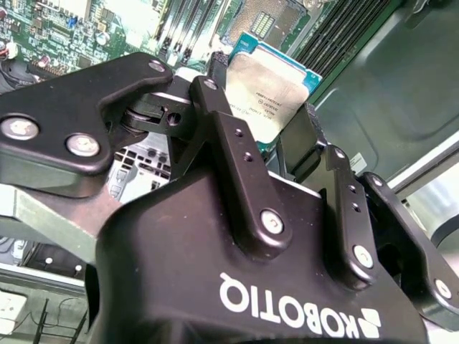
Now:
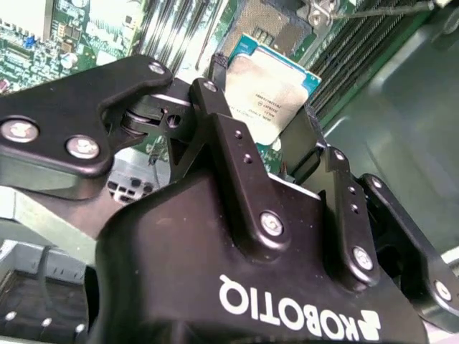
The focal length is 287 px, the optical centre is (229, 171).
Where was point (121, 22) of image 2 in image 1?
[149, 6]
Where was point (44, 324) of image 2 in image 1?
[76, 268]
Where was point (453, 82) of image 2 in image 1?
[419, 51]
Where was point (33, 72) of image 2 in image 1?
[71, 49]
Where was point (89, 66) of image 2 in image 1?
[119, 43]
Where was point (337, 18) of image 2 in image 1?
[327, 2]
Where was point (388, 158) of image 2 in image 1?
[368, 115]
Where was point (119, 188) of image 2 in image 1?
[137, 157]
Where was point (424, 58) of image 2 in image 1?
[398, 34]
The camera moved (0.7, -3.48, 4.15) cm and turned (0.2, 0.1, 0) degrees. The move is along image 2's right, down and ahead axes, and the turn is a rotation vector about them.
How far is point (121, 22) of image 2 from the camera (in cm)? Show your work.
Match in image 1: (149, 6)
Lens distortion: small
Without the rotation = (149, 6) rotated by (-0.2, -0.1, 0) degrees = (149, 7)
Shift in x = 149 - 121 = 28 px
Pixels from centre = 149 - 229 = -80 px
Depth = (focal length × move right - pixels from centre × move ahead) / shift = (287 × 0.7 - (-80) × 4.15) / 28 = (200.9 - (-332)) / 28 = 532.9 / 28 = 19.0 cm
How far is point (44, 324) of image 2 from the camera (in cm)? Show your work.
Match in image 1: (76, 268)
Lens distortion: small
Without the rotation = (76, 268) rotated by (-0.2, -0.1, 0) degrees = (75, 269)
Shift in y = 269 - 324 = -55 px
Pixels from centre = 269 - 171 = 98 px
Depth = (focal length × move down - pixels from centre × move ahead) / shift = (287 × (-3.48) - 98 × 4.15) / (-55) = (-998.76 - 406.7) / (-55) = -1405.46 / (-55) = 25.6 cm
